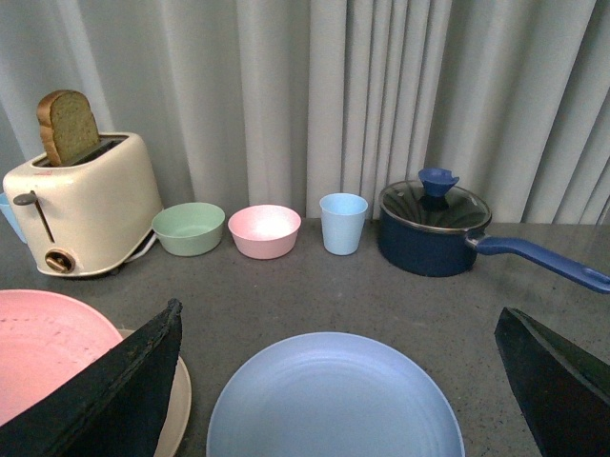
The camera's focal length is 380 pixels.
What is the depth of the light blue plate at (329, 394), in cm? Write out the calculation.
Actual size ≈ 20.9 cm
Edges: (221, 394), (442, 394)
Size in the image = 442 − 221 = 221 px
Distance from the camera = focal length × actual size ÷ size in the image = 380 × 20.9 ÷ 221 = 35.9 cm
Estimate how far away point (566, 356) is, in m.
0.078
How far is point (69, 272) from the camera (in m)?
0.522
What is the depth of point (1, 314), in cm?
28.5
